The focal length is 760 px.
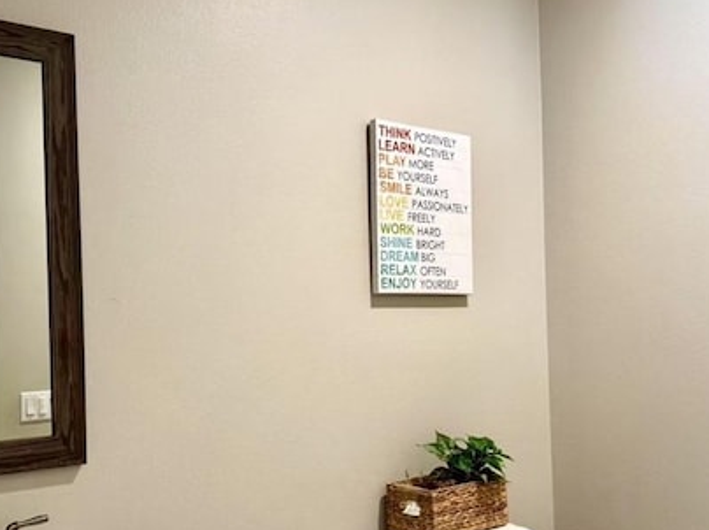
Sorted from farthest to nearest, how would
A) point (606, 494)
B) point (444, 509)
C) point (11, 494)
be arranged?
point (606, 494), point (444, 509), point (11, 494)

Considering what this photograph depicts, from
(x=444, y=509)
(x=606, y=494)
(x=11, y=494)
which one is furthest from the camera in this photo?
(x=606, y=494)

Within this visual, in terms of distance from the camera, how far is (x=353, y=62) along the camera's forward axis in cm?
204

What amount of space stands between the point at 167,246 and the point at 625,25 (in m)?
1.48

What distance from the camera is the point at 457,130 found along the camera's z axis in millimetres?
2251

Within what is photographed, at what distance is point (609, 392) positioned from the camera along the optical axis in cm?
223

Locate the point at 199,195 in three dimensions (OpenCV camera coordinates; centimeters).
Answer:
(-35, -15, 172)

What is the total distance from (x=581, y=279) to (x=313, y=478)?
41.2 inches

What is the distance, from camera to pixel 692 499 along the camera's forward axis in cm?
201

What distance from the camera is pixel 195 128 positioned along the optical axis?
68.1 inches

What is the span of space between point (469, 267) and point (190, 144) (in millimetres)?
897

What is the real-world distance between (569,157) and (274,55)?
1.01 meters

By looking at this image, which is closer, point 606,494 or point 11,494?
point 11,494

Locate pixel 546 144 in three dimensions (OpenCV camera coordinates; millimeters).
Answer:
(610, -378, 2460)

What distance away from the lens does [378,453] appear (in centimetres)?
198

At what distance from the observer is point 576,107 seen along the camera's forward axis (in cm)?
237

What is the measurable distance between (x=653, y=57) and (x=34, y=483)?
1.92 m

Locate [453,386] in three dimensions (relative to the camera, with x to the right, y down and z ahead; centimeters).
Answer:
(29, 35, 217)

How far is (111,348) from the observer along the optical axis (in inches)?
61.4

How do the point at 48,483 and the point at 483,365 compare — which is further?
the point at 483,365

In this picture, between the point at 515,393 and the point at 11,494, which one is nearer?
the point at 11,494

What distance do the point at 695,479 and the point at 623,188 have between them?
2.74ft

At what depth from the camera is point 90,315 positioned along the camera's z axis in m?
1.54
